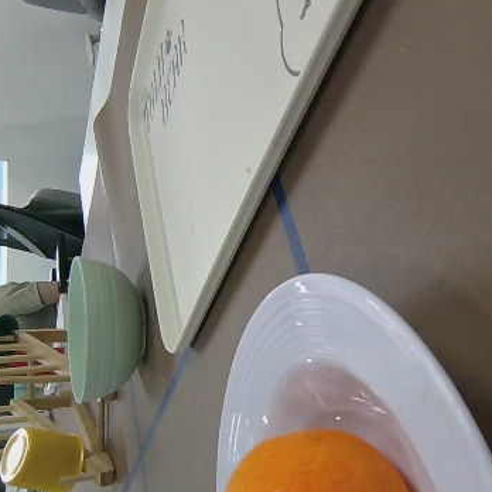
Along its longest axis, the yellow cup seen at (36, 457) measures 0.09 metres.
